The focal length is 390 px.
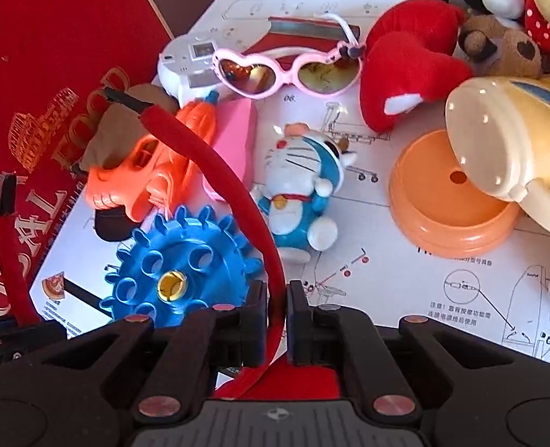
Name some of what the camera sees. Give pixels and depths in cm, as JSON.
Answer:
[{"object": "tipped cream cup", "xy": [529, 142], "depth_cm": 15.7}, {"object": "orange lid", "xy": [449, 206], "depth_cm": 21.9}, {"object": "printed instruction sheet", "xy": [454, 276], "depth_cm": 21.9}, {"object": "orange toy pistol", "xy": [139, 179], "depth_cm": 29.7}, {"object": "red plush", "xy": [411, 67], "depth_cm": 22.2}]

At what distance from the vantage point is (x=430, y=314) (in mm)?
214

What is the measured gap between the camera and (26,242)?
0.32 meters

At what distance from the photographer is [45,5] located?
0.26 metres

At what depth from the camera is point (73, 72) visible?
315 mm

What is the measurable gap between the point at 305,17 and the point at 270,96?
0.10m

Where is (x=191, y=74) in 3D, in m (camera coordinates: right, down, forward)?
(-0.072, -0.126, 0.317)

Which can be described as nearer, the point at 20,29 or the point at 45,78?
the point at 20,29

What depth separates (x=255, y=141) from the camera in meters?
0.32

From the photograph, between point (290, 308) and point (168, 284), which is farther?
point (168, 284)

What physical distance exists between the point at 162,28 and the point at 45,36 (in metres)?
0.15

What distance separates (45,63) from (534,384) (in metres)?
0.37

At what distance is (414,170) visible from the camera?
0.24 m

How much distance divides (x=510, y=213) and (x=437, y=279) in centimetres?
5.9

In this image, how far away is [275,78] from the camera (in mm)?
307

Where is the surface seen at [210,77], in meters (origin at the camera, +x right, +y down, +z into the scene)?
(-0.055, -0.122, 0.318)

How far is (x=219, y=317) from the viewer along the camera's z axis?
0.324ft

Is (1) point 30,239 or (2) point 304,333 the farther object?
(1) point 30,239
